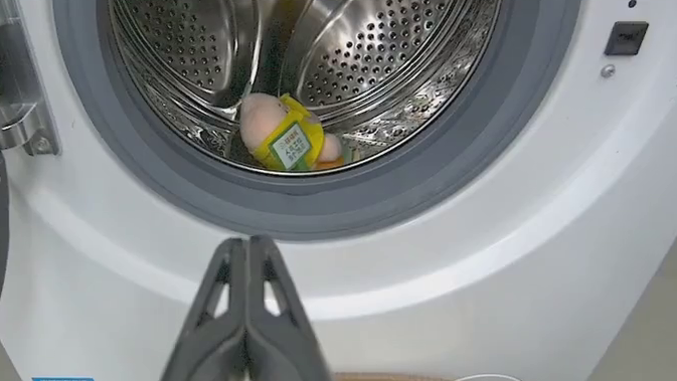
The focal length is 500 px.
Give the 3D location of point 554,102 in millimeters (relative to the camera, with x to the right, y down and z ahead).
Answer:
(150, -62, 382)

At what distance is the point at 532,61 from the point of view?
14.17 inches

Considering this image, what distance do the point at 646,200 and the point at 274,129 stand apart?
12.91 inches

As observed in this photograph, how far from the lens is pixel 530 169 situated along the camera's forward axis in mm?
410

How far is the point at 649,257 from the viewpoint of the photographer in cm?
44.9

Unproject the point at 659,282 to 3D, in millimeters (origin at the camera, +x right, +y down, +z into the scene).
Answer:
(514, 152, 870)

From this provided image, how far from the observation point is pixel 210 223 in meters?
0.41

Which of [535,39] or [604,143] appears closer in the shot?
[535,39]

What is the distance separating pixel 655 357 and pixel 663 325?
7.4cm

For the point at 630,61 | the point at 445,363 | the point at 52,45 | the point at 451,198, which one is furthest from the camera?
the point at 445,363

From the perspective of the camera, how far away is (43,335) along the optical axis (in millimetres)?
431

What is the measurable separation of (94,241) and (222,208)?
115mm

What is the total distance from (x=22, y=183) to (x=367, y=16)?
461mm

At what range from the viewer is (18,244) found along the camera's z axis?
37.1 cm

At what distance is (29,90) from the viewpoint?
319 millimetres

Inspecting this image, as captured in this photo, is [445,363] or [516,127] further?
[445,363]

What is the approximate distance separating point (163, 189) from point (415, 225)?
0.21 metres

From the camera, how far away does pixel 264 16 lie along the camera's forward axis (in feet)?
2.06

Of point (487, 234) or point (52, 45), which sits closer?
point (52, 45)

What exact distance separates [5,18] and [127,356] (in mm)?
325

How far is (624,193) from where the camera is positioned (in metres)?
0.41

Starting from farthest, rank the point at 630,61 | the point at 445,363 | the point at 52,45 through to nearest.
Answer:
the point at 445,363, the point at 630,61, the point at 52,45

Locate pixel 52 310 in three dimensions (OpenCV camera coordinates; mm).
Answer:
(-262, 110, 414)
